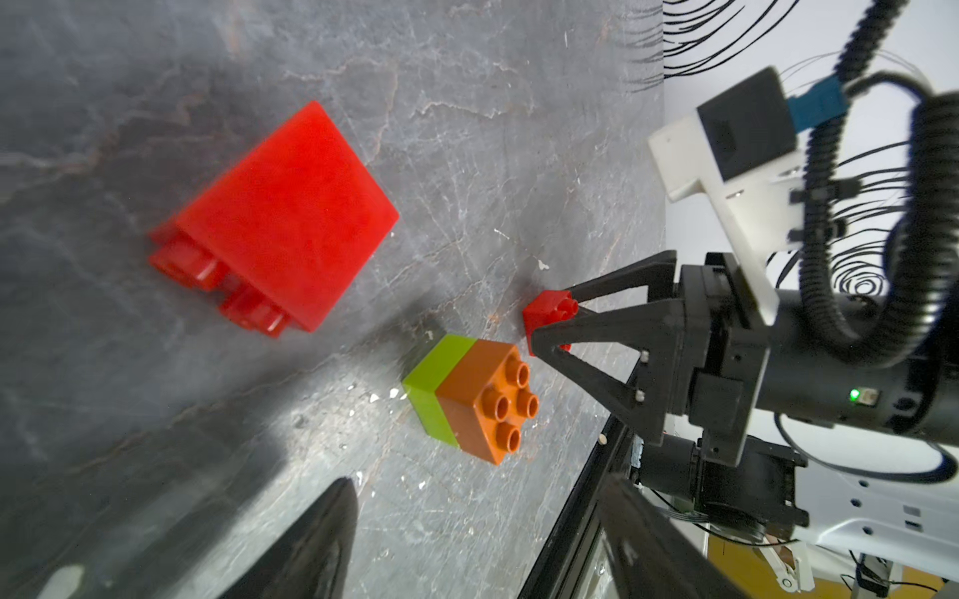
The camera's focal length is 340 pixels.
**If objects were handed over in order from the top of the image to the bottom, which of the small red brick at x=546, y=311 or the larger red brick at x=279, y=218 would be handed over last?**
The small red brick

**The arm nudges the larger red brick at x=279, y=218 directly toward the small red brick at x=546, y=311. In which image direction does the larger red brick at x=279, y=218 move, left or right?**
Right

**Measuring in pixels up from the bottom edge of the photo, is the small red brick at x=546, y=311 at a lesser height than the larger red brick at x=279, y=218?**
Yes

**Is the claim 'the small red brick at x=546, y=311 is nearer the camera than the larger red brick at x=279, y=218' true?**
No

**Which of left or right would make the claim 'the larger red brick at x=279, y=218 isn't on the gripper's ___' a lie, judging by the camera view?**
Left

